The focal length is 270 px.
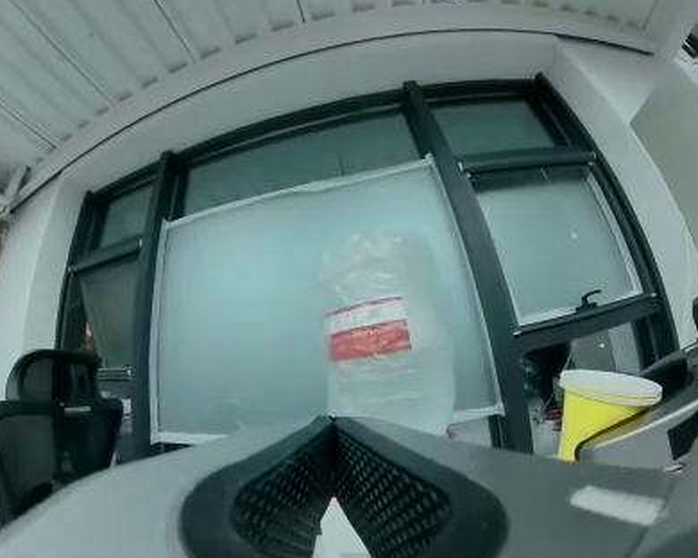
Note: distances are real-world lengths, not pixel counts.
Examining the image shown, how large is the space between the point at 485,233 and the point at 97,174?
2.615m

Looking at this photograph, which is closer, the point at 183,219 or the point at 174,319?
the point at 174,319

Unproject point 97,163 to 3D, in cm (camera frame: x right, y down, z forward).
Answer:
(-183.1, -88.5, 143.0)

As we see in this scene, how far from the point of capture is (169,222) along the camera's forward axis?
4.724ft

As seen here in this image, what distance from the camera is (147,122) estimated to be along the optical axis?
1.325 metres

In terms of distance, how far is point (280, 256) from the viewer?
1.275 meters

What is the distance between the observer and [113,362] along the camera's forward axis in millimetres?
1302

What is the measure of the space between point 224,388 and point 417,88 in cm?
193.5

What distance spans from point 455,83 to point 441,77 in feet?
0.364

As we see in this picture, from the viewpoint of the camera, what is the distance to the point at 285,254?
127.5 centimetres

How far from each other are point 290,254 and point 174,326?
73.2 cm

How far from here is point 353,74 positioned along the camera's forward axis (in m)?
1.356

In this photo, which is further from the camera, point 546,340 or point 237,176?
point 237,176

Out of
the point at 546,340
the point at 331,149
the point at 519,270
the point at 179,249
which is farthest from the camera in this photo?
the point at 331,149

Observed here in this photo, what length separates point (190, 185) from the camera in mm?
1647

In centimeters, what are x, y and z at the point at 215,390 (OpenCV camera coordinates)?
(-62.1, 52.8, 111.6)

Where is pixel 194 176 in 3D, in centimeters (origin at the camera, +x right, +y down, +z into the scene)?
(-108.1, -74.3, 166.8)

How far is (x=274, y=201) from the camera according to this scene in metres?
1.381

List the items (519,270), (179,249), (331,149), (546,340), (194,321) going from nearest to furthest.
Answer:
(546,340) < (519,270) < (194,321) < (179,249) < (331,149)

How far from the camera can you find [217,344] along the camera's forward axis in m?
1.179

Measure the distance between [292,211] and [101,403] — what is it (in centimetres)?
115.6

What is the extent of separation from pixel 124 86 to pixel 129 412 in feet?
6.730

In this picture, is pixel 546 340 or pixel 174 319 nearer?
pixel 546 340
